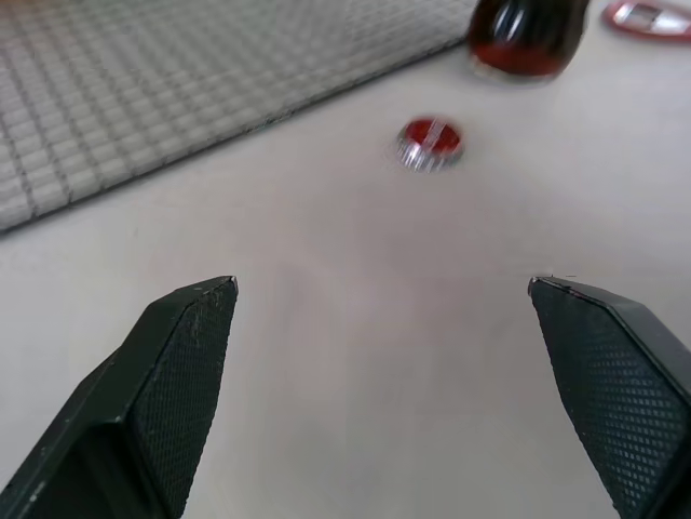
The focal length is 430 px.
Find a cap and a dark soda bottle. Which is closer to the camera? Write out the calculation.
Cap: pixel (430, 143), depth: about 18.6 cm
Dark soda bottle: pixel (516, 40), depth: about 21.4 cm
Depths: 18.6 < 21.4
Closer: cap
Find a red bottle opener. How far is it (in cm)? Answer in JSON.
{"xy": [649, 18], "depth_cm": 26.2}
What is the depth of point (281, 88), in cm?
21.1
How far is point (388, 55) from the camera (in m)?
0.229
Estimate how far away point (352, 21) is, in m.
0.253
